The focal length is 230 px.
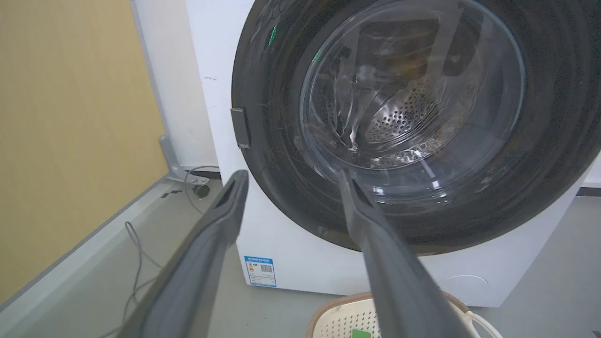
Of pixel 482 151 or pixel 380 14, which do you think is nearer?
pixel 380 14

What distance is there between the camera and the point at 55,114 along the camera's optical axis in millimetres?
591

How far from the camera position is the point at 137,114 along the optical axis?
0.841 meters

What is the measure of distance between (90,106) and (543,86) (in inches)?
40.69

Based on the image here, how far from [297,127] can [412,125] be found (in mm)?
195

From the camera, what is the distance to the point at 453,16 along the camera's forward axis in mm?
278

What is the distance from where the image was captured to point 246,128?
339 millimetres

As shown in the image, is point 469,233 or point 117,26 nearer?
point 469,233

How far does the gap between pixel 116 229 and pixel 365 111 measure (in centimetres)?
94.6

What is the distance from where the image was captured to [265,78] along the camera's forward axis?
0.313 m

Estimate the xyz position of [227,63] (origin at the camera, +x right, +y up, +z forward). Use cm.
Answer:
(-10.3, 14.6, 33.1)

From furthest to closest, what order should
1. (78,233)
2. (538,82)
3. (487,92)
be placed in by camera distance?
(78,233) → (487,92) → (538,82)

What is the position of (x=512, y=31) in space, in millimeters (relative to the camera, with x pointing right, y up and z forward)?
(268, 166, 268)

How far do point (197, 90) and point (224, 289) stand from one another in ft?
2.350

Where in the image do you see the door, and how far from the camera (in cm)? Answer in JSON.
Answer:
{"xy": [277, 140], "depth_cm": 36.4}

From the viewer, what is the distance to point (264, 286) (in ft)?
2.031

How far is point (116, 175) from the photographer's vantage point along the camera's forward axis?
2.579ft

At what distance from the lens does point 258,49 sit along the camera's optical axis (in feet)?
0.955
